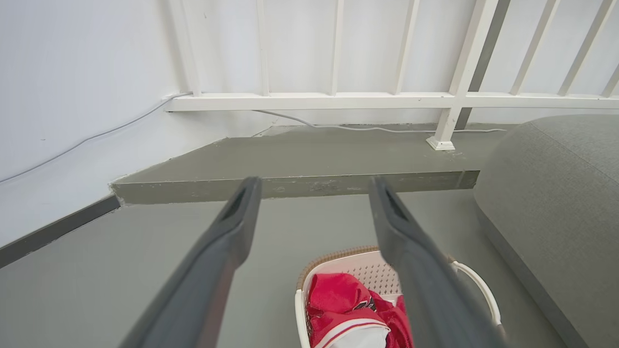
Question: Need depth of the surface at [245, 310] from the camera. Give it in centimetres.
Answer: around 53.4 centimetres

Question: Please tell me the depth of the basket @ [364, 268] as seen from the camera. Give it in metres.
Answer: around 0.515 metres

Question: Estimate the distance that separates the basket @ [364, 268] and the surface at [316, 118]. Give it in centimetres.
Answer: around 65.4 centimetres

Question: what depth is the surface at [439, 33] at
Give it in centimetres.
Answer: around 94.7 centimetres

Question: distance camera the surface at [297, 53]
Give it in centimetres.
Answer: around 93.9 centimetres

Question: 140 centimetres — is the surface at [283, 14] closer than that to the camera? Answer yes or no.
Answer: yes

